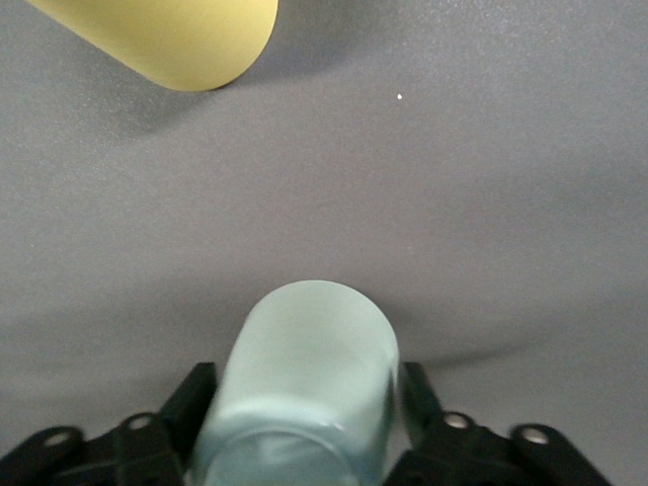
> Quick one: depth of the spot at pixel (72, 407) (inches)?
8
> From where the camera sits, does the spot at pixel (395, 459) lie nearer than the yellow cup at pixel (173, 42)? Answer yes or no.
no
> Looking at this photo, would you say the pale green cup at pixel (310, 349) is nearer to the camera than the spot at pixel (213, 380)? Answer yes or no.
yes
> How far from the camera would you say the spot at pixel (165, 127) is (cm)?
17
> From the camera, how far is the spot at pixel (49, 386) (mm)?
204
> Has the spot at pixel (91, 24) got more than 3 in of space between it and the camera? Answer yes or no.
yes
